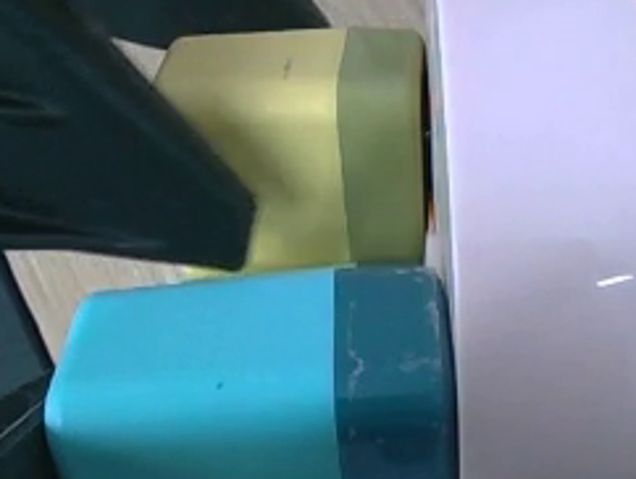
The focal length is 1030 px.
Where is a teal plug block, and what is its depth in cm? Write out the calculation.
Location: (253, 430)
Opposite edges: (56, 464), (452, 437)
Size in the image = sqrt((452 - 56)^2 + (464 - 437)^2) = 397 px
True size ≈ 4.3 cm
Depth = focal length * true size / size in the image = 1030 * 4.3 / 397 = 11.2 cm
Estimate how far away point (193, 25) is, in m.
0.202
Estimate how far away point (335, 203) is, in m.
0.167
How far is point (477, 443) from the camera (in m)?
0.108
